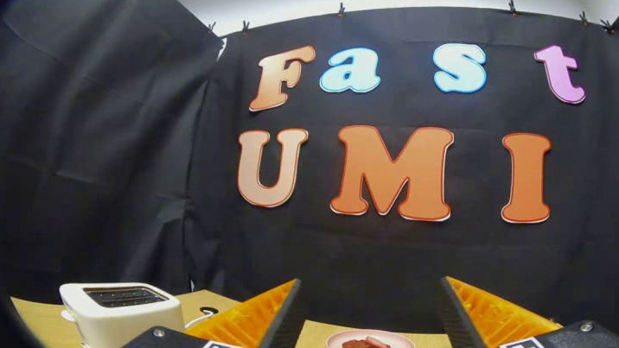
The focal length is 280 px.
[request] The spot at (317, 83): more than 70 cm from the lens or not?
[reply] Yes.
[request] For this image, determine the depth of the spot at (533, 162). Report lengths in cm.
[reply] 65.7 cm.
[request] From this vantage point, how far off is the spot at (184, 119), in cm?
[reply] 125.5 cm.
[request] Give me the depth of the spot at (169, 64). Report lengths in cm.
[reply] 117.0 cm.
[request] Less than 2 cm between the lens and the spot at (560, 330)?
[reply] No.
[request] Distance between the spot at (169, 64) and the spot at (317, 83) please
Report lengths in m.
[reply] 0.767 m.
